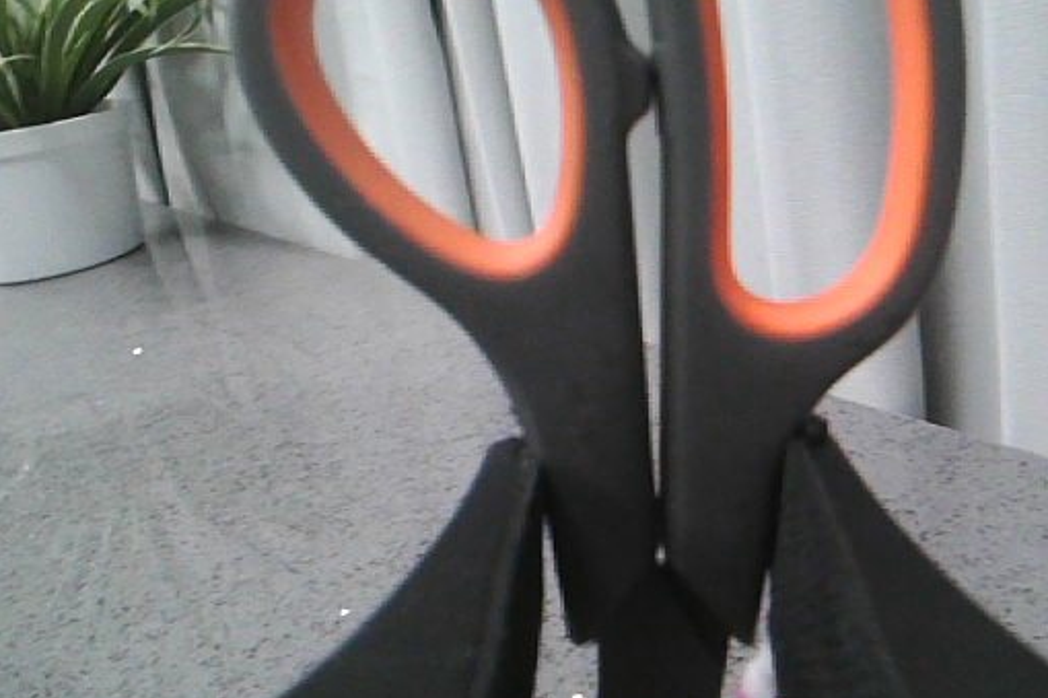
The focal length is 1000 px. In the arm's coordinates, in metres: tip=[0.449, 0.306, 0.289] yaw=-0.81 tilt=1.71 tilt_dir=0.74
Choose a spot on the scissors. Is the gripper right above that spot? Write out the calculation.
Scissors: pixel (676, 180)
Going straight down, the gripper lands at: (693, 677)
Gap right in the picture ≈ 0.006 m
Gap up in the picture ≈ -0.010 m, after correcting for the viewing angle (in raw pixels, the point is above the landing spot)
Picture right, in the arm's axes = (cos(yaw), sin(yaw)) = (cos(-0.81), sin(-0.81)) = (0.689, -0.724)
Picture up, in the arm's axes = (-sin(yaw), cos(yaw)) = (0.724, 0.689)
Move = gap right * picture right + gap up * picture up = 0.006 * (0.689, -0.724) + (-0.010) * (0.724, 0.689) = (-0.003, -0.011) m
New position = tip + move = (0.449, 0.306) + (-0.003, -0.011) = (0.446, 0.295) m
Distance to move = sqrt((-0.003)^2 + (-0.011)^2) = 0.011 m
Lined up (within 0.02 m)? 0.011 < 0.02, so yes
